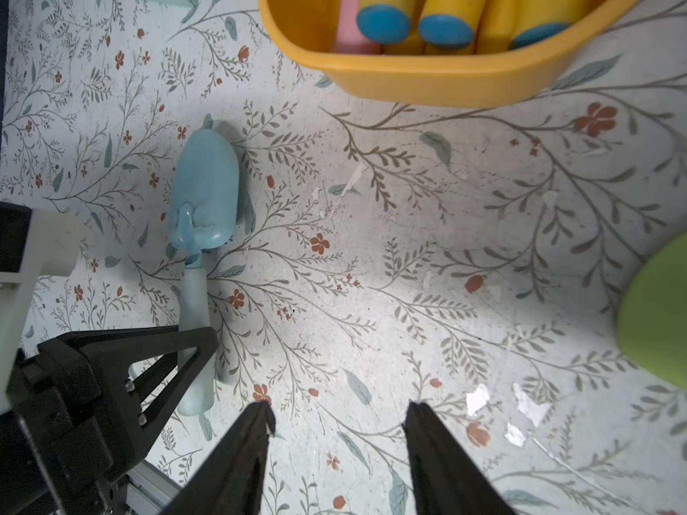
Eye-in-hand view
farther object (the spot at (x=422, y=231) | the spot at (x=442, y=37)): The spot at (x=422, y=231).
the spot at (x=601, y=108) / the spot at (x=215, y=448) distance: 21 cm.
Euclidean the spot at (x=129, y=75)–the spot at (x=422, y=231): 34 cm.
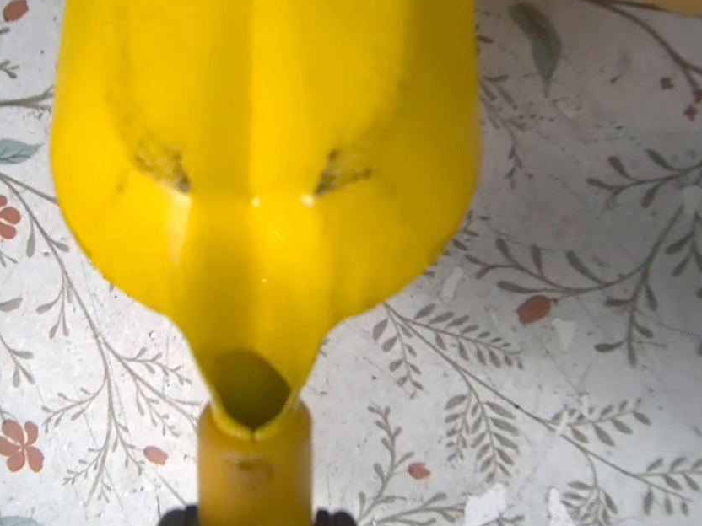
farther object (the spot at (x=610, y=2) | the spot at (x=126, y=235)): The spot at (x=610, y=2).
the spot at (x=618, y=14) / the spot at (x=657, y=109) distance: 3 cm.
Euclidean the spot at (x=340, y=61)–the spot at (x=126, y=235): 4 cm.
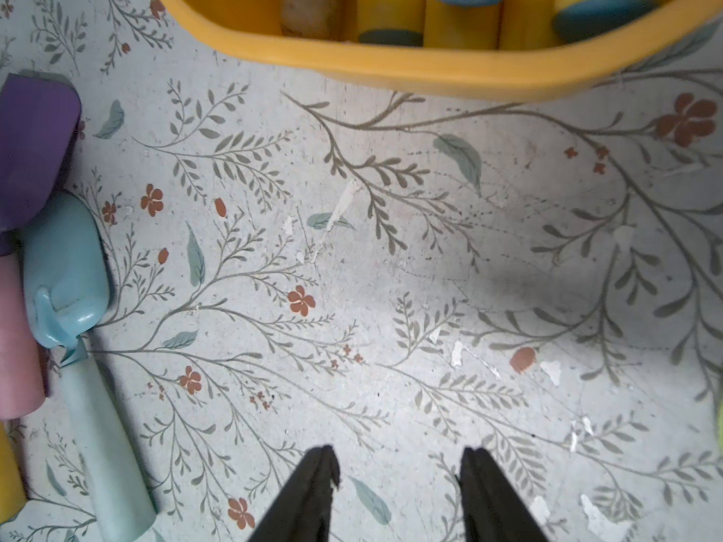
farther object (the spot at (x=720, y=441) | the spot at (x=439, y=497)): The spot at (x=439, y=497).
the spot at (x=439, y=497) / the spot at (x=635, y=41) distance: 17 cm.
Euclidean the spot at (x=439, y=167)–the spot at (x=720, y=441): 13 cm.
